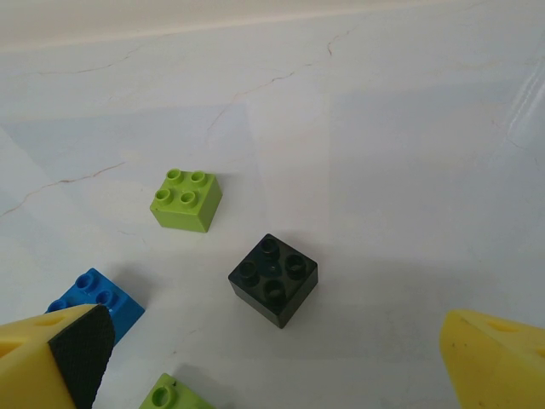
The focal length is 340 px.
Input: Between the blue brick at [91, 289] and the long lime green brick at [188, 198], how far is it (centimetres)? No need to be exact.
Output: 7 cm or so.
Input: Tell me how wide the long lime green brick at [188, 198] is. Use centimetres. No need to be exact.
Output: I'd estimate 4 cm.
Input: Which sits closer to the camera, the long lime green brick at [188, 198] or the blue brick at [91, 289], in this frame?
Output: Closer: the blue brick
